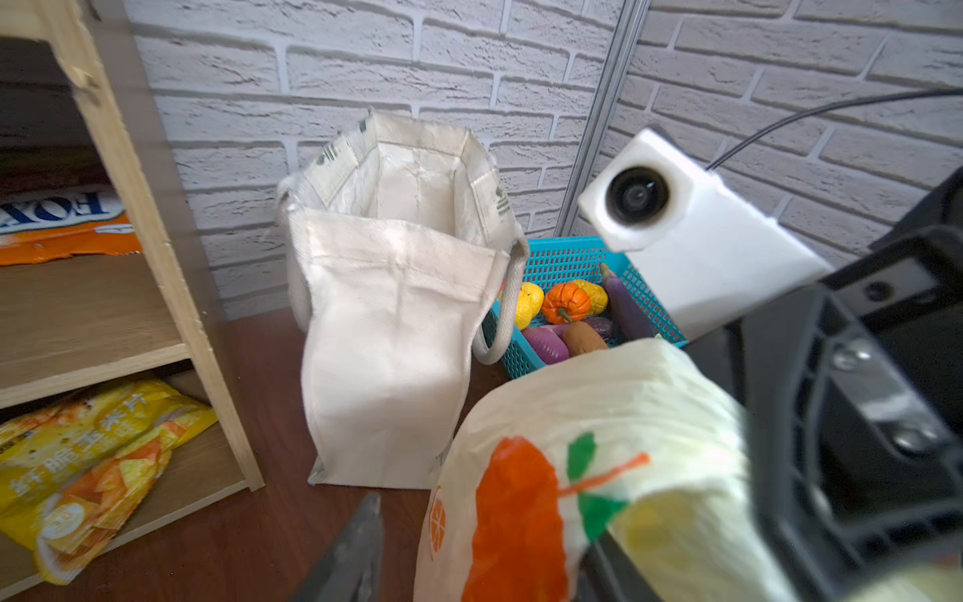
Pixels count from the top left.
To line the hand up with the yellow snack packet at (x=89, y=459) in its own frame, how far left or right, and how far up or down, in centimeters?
31.2 cm to the left; 13.5 cm down

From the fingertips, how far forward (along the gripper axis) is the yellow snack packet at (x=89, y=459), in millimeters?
140 mm

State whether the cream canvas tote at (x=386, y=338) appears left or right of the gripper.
left

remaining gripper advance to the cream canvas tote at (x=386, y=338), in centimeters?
14.9 cm

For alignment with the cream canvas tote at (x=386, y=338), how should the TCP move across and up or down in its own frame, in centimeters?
6.0 cm to the left; 3.6 cm down

